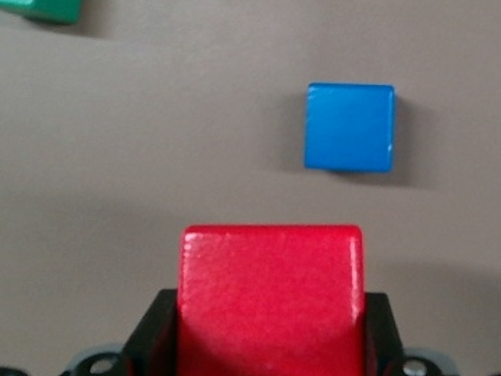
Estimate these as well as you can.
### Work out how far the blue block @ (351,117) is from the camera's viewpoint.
30.7 cm.

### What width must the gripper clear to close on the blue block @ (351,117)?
5.0 cm.

